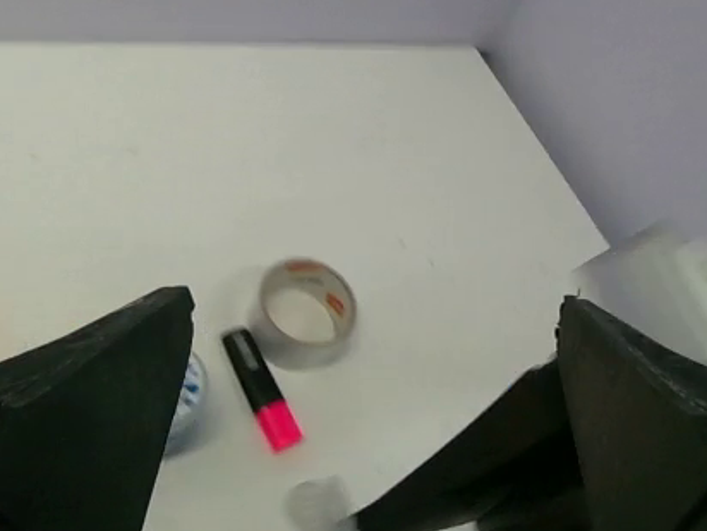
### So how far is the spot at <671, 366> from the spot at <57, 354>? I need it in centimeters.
about 9.3 cm

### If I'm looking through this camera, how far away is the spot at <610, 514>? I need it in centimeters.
about 11.1 cm

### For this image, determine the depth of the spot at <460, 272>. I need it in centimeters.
about 70.8 cm

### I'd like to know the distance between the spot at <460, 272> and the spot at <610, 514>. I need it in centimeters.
about 60.1 cm

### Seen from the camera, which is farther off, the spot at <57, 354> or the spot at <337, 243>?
the spot at <337, 243>

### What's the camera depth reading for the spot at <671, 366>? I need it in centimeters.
about 9.8 cm

